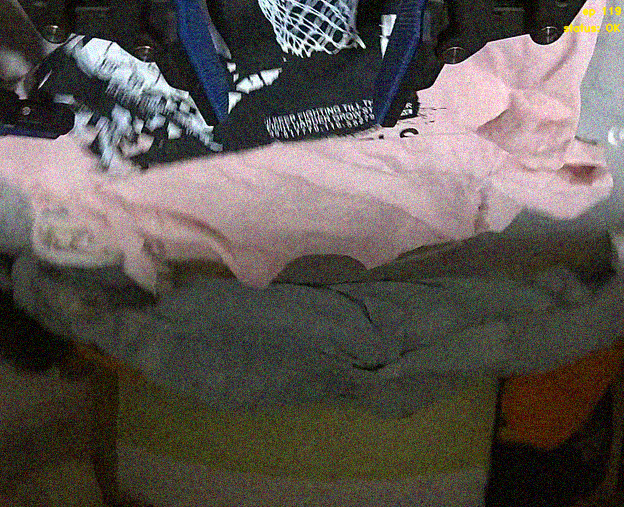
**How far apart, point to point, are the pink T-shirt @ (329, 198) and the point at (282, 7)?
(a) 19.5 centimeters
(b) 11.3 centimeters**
a

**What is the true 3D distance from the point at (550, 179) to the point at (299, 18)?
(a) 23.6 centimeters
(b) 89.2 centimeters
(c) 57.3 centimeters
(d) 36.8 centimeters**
a

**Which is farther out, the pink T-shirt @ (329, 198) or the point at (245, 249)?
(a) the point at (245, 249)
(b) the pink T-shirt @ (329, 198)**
a

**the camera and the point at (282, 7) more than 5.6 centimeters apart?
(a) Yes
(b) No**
a

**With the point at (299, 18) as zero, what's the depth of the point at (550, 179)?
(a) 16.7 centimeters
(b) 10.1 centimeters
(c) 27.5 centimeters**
b

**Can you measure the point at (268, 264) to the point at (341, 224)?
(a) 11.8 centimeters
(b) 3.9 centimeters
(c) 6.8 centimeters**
a

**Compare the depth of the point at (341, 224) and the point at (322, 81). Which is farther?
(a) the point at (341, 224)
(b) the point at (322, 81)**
a

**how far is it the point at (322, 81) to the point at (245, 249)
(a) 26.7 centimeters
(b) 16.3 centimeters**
a

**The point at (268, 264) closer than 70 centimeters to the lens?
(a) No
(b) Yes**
b

